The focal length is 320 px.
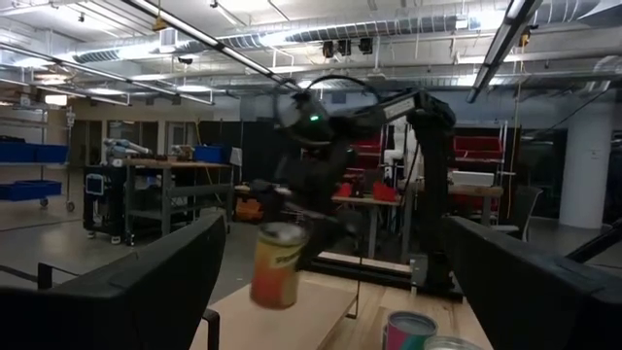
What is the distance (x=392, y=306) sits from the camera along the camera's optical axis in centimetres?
64.8

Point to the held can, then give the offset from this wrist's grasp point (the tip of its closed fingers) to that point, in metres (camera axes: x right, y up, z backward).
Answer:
(277, 264), offset (-0.055, -0.090, -0.288)

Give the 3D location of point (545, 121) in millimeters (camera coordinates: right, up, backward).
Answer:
(3308, 811, -4426)

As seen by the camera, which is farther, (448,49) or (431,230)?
(448,49)

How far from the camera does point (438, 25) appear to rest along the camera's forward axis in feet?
9.996

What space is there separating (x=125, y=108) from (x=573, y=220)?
6.794 m

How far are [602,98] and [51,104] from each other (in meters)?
7.923

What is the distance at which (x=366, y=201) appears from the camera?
9.539 feet

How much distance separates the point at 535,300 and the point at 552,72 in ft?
16.226

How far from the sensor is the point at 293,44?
3744mm

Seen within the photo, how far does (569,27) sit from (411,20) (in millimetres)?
1886

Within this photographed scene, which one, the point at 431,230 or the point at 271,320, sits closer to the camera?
the point at 271,320

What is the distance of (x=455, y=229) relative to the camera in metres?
0.102

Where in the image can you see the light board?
(282, 316)

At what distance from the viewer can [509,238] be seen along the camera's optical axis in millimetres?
86

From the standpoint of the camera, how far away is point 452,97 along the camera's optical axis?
4.658m

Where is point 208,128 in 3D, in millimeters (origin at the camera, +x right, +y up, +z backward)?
(-1567, 739, -4713)

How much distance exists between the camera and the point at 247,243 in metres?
3.747

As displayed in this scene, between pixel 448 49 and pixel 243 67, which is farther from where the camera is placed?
pixel 243 67
